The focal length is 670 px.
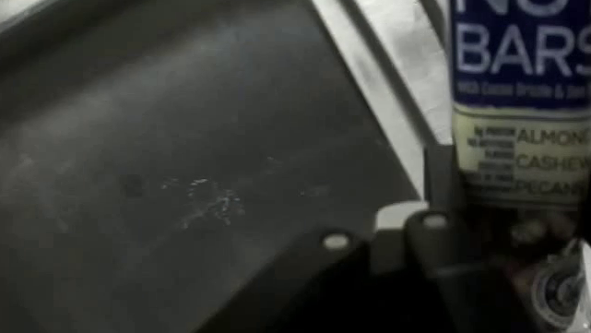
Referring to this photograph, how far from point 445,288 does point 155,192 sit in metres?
0.44

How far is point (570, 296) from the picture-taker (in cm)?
15.0

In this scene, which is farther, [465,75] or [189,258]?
[189,258]

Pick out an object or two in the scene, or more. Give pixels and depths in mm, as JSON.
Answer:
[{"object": "bar", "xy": [532, 2], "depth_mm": 121}]

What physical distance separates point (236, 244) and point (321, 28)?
0.25 metres

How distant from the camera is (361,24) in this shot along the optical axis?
11.46 inches

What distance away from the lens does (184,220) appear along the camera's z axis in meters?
0.52

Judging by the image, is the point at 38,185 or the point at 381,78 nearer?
the point at 381,78

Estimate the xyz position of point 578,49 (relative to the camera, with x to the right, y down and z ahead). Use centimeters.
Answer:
(5.5, -2.2, 12.3)

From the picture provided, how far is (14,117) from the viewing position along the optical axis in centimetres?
51.8

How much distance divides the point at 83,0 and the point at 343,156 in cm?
19.7

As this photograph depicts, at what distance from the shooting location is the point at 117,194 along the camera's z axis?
1.731ft

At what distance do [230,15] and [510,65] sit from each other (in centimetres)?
33.1

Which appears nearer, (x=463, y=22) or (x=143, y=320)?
(x=463, y=22)

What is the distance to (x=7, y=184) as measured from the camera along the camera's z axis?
1.785 ft

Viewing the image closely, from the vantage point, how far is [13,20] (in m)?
0.34

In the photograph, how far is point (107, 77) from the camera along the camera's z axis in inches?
19.10

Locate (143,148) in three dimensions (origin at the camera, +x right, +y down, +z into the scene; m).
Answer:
(-0.107, -0.014, 0.505)
